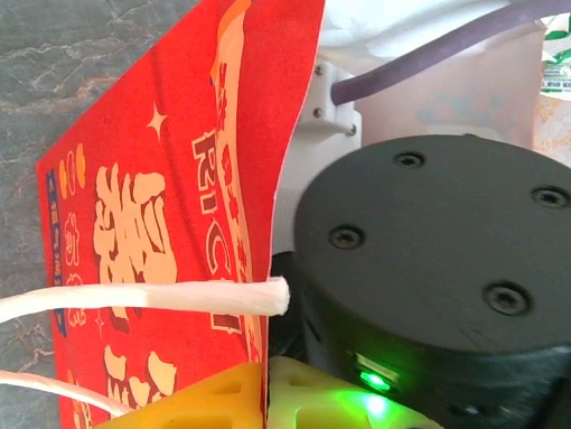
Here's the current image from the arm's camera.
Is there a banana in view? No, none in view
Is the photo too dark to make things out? No, it's brightly lit
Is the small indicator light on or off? On, glowing green
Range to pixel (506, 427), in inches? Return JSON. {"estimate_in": 3}
